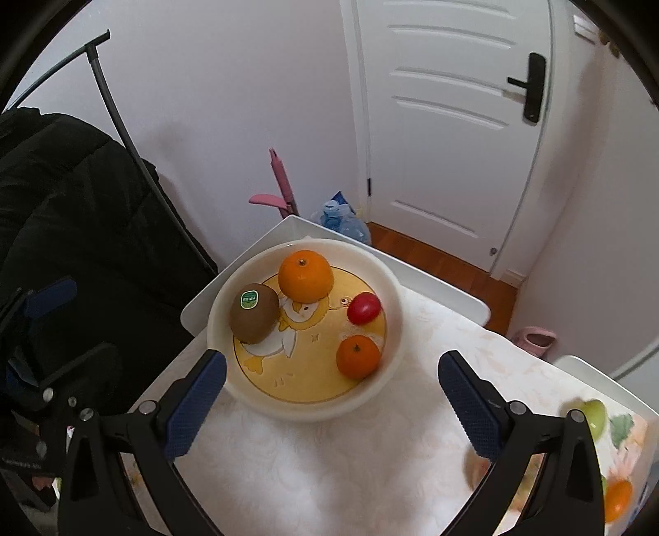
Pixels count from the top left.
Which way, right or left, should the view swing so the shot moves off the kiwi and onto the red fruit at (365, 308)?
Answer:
Right.
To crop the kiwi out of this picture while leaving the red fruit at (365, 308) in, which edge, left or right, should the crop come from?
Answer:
Left.
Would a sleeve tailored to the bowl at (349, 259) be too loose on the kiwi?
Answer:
Yes.
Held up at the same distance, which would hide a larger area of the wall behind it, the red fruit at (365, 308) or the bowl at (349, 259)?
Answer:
The bowl.
